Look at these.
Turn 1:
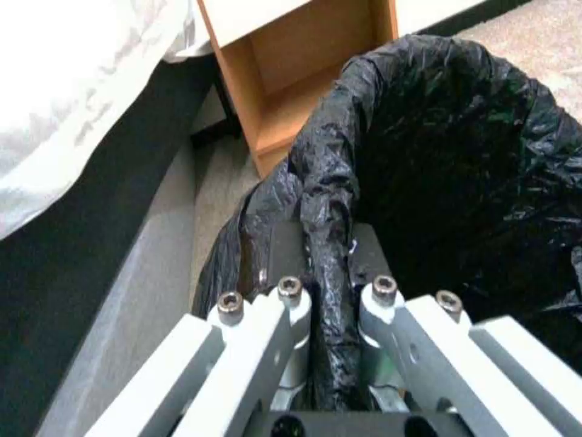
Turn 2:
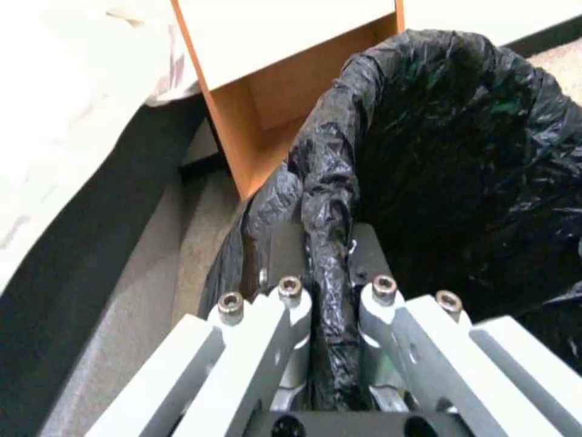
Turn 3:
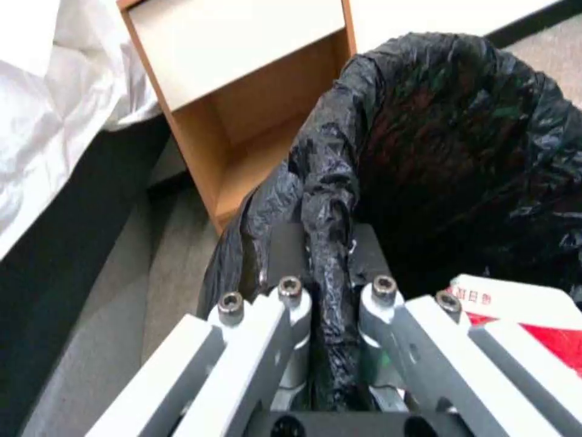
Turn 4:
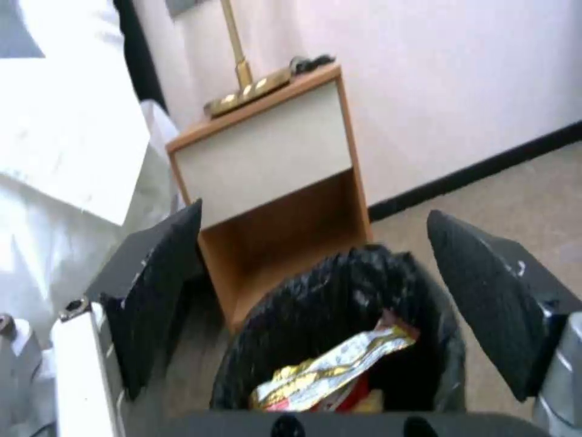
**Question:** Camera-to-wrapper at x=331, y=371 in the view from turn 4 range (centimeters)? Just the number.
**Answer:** 35.0

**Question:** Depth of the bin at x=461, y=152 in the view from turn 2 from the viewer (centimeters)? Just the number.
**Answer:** 18.8

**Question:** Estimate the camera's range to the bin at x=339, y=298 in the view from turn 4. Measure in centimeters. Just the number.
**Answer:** 44.6

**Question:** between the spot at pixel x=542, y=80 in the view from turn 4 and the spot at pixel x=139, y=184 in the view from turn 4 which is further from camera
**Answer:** spot at pixel x=542, y=80 in the view from turn 4

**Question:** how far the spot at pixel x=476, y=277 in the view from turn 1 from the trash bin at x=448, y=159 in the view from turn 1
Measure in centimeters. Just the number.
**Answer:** 8.0

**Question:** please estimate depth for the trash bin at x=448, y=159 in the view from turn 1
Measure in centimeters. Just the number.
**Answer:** 18.9

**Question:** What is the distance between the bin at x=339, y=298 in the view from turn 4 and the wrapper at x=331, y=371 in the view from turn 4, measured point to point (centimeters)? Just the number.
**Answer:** 10.9

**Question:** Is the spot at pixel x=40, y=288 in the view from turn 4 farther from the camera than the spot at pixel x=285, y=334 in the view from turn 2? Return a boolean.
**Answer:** True

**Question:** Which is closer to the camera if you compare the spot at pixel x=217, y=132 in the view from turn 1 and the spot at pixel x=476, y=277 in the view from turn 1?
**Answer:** spot at pixel x=476, y=277 in the view from turn 1

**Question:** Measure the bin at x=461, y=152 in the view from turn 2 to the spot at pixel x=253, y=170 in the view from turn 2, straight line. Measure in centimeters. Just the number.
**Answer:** 63.7

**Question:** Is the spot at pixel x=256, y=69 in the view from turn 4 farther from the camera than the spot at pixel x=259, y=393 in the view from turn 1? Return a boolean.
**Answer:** True

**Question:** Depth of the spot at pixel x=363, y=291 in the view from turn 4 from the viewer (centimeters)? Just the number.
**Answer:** 42.9

